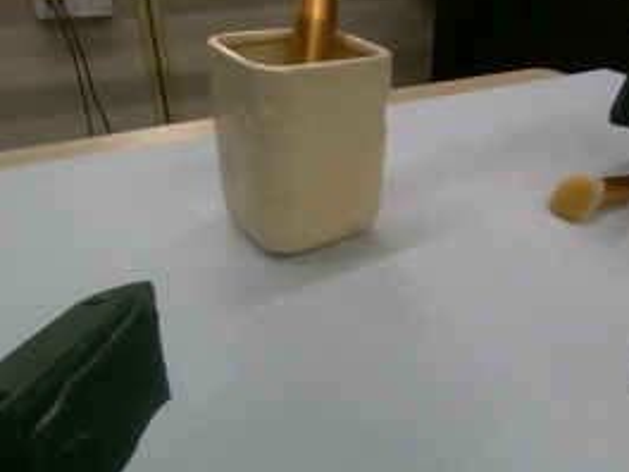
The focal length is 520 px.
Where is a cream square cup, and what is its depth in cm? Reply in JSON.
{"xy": [299, 113], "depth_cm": 25.0}
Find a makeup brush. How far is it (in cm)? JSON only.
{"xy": [587, 194], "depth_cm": 34.4}
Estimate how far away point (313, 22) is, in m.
0.288
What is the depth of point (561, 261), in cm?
31.2
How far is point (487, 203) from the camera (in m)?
0.367
